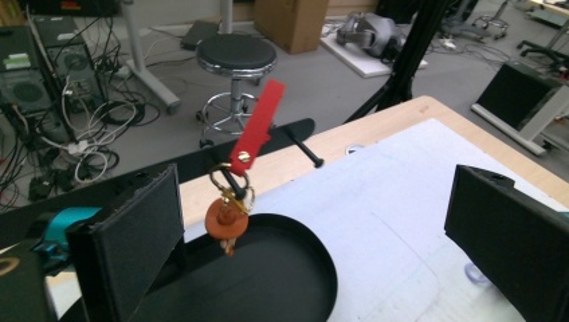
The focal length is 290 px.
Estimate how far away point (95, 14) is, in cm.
218.1
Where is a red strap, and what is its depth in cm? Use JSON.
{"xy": [255, 136], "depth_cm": 21.8}
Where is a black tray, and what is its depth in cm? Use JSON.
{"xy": [273, 283], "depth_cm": 33.4}
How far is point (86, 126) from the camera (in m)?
1.335
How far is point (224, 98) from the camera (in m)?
1.652
